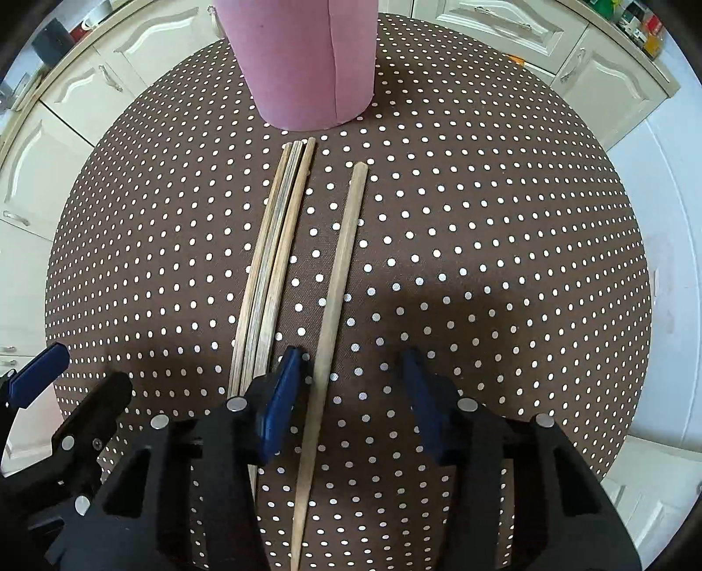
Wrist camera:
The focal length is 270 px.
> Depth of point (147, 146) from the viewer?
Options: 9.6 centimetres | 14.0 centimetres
14.0 centimetres
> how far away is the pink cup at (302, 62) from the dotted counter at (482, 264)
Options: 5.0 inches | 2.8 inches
5.0 inches
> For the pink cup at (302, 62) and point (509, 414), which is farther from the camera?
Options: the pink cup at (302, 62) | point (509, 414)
point (509, 414)
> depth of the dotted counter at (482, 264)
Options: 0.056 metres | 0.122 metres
0.122 metres
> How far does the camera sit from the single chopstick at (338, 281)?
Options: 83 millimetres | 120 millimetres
120 millimetres
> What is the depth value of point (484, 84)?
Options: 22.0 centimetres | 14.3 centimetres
14.3 centimetres
